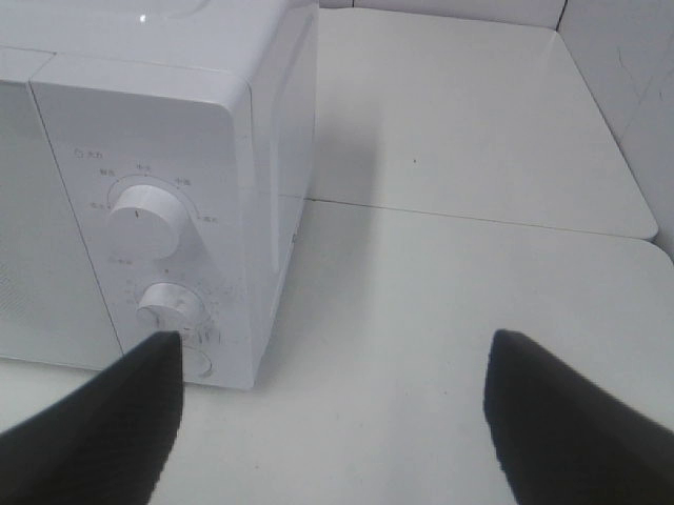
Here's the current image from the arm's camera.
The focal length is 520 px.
Vertical direction of the microwave @ column 158, row 118 from the round button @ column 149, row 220 in the frame: up
In the image, the sideways direction toward the round button for the gripper is left.
As viewed by the camera, the microwave @ column 158, row 118 sits, relative to the gripper fingers, on the left.
